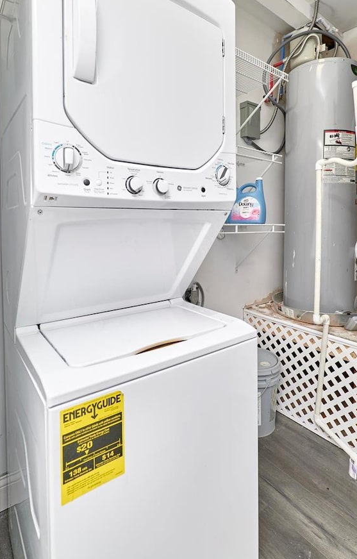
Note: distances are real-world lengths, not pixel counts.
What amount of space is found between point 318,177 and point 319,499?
189cm

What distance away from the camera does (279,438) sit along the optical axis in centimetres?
226

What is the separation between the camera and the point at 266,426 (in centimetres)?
229

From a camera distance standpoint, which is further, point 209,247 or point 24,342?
point 209,247

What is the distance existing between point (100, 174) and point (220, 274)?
1.61 meters

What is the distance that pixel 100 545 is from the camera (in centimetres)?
94

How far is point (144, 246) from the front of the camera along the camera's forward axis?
4.47 ft

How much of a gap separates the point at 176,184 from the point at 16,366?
892 mm

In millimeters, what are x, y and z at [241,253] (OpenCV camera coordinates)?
(508, -211, 2623)

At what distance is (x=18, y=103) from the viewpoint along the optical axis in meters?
1.04

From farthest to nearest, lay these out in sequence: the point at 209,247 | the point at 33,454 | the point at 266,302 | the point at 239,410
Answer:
the point at 266,302, the point at 209,247, the point at 239,410, the point at 33,454

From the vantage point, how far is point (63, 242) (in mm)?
1140

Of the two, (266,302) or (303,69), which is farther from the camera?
(266,302)

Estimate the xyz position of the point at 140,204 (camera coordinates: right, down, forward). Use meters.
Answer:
(-0.13, -0.26, 1.15)

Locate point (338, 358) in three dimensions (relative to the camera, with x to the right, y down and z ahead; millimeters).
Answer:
(1017, 501, 2113)

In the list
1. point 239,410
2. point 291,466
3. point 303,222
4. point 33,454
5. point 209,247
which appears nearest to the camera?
point 33,454

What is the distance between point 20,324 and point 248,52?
2520 millimetres

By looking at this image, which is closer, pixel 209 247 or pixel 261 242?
pixel 209 247

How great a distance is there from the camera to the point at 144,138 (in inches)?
43.8

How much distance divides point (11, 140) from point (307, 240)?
2.03 metres

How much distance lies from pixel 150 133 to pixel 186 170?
0.63 ft

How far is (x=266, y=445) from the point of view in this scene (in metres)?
2.21

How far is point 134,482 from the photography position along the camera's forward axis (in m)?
0.99
